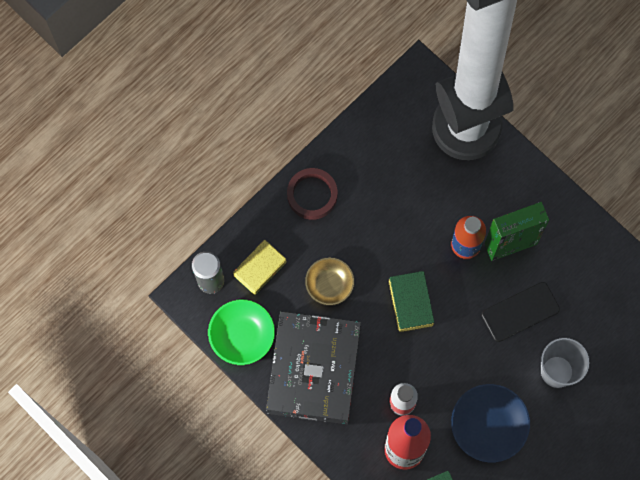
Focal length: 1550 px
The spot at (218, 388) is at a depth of 391 cm.
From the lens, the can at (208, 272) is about 293 cm away.
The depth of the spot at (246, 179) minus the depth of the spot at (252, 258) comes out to 101 cm.
